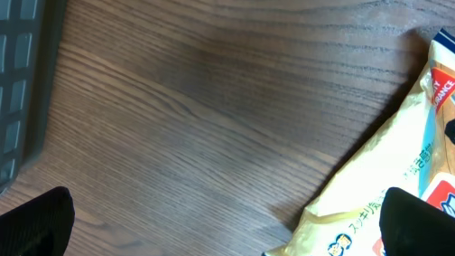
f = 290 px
is the packet more right than the gripper fingers
=> Yes
would 0.1 m of forward travel leave the gripper short of the packet
=> No
